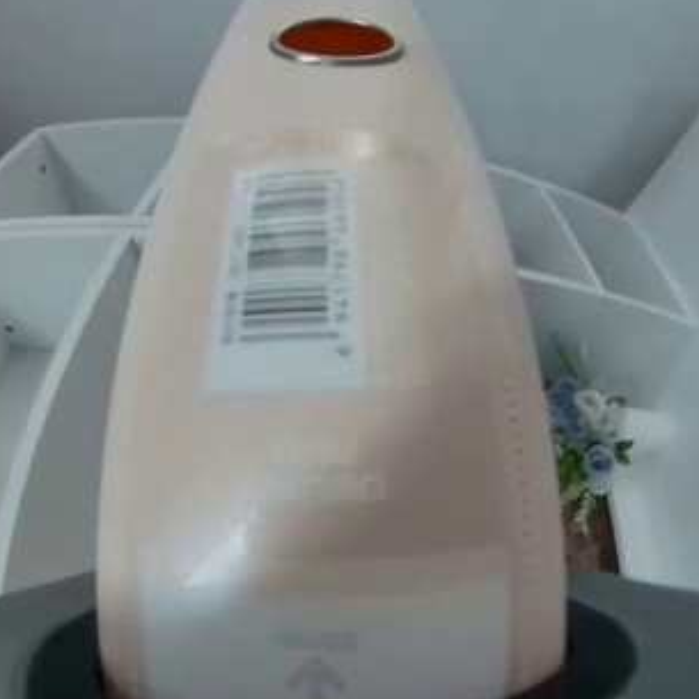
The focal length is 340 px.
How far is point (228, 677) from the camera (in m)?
0.05
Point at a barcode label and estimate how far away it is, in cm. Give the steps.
Position in the image: (285, 331)
Endpoints: (218, 279), (356, 279)
Apparent size = 356 - 218 = 138 px
Actual size ~ 3.2 cm
Depth = focal length * actual size / apparent size = 340 * 3.2 / 138 = 7.9 cm
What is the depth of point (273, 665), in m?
0.05
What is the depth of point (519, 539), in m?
0.06
